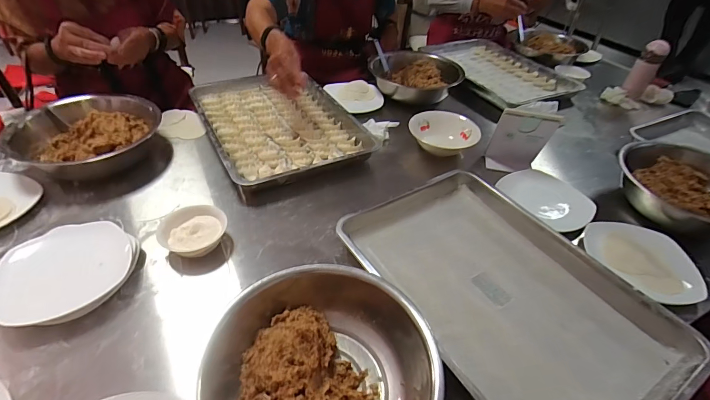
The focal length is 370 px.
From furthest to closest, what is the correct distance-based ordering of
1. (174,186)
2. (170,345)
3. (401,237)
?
(174,186)
(401,237)
(170,345)

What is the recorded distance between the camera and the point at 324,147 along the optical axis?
0.866m

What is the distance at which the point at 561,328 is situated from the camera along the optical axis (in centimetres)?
55.2

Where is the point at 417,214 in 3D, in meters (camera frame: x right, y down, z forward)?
(0.123, 0.028, 0.728)

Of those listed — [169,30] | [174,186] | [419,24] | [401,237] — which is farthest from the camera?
[419,24]

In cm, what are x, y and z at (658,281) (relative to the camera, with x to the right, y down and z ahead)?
(51.8, 13.8, 62.9)

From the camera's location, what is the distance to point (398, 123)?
946 millimetres

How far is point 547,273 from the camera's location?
628mm

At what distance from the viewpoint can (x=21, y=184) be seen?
0.687 metres

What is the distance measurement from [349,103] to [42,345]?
0.814 meters

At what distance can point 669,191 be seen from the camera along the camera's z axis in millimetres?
723

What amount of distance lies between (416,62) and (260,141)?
0.552m

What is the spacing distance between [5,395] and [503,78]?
1371 millimetres

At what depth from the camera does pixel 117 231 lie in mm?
618

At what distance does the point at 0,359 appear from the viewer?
1.583 feet

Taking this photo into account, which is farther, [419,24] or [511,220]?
[419,24]

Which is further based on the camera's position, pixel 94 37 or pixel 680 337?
pixel 94 37

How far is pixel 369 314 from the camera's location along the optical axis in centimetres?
53.9

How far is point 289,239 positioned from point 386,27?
0.963 metres

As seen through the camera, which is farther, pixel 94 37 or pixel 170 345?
pixel 94 37

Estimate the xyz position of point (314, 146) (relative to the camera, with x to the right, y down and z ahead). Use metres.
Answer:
(-0.096, -0.126, 0.868)

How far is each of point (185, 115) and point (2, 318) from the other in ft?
1.957

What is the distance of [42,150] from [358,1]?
95.1 cm
